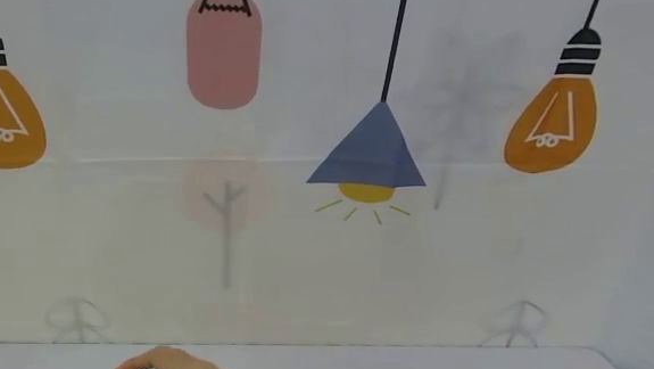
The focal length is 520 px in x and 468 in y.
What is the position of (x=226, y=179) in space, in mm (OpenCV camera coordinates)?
(-118, -7, 616)

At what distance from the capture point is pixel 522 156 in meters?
0.68

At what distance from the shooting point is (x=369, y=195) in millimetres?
658

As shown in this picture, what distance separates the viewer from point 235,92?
1.883ft

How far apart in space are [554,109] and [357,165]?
0.732 feet

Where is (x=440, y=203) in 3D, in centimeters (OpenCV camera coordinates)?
(13.5, 2.9, 68.1)

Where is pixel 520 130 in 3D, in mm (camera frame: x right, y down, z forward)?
(211, -62, 662)

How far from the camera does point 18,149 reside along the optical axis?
54.4 centimetres

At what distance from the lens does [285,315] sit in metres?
0.72

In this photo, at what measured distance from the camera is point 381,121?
0.62 m

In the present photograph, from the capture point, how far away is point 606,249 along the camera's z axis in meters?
0.74

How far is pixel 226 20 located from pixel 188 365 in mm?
374

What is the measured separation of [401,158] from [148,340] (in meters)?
0.44

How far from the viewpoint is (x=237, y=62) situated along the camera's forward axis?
562 millimetres

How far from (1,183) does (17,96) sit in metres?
0.12

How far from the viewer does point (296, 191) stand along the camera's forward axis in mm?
641
